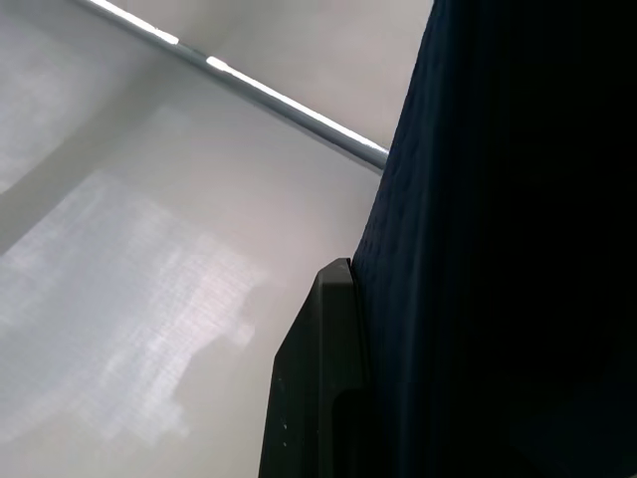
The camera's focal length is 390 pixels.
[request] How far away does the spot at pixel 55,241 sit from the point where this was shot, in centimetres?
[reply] Maybe 60.2 centimetres.
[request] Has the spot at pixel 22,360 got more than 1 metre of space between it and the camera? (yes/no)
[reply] No.
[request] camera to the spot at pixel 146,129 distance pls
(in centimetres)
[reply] The camera is 72.6 centimetres from the spot at pixel 146,129.
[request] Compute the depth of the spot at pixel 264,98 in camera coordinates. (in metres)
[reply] 0.793 metres or so.
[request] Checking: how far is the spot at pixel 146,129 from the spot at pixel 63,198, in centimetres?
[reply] About 19.2 centimetres.
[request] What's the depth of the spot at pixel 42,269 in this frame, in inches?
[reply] Close to 22.9 inches.
